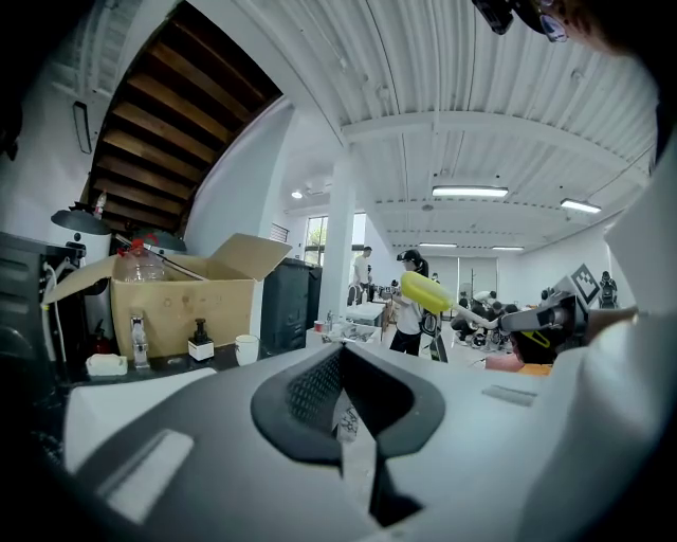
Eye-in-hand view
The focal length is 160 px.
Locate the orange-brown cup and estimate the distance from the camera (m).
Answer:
I can't spot any orange-brown cup.
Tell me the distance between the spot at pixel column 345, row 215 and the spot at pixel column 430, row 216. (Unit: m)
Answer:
approx 2.9 metres
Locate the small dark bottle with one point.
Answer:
column 199, row 342
